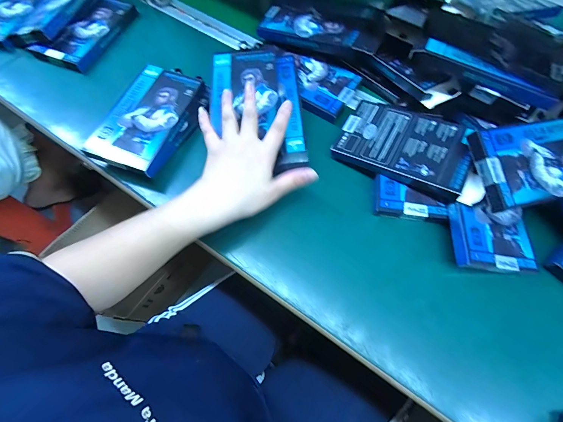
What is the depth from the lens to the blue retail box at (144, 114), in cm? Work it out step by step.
Edges: (188, 75), (115, 166)
Real size parallel to the image plane ≈ 16.3 cm
Size in the image = √((188 - 115)² + (166 - 75)²) = 117 px
Focal length ≈ 280 px
Depth = focal length × real size / size in the image = 280 × 16.3 / 117 = 39.0 cm
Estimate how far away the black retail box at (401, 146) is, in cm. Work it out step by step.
Edges: (344, 122), (469, 173)
Real size parallel to the image plane ≈ 17.9 cm
Size in the image = √((469 - 344)² + (173 - 122)²) = 135 px
Depth = focal length × real size / size in the image = 280 × 17.9 / 135 = 37.1 cm
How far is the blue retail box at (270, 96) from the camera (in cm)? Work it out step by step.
Edges: (274, 50), (275, 175)
Real size parallel to the image plane ≈ 17.4 cm
Size in the image = √((275 - 274)² + (175 - 50)²) = 125 px
Depth = focal length × real size / size in the image = 280 × 17.4 / 125 = 39.0 cm
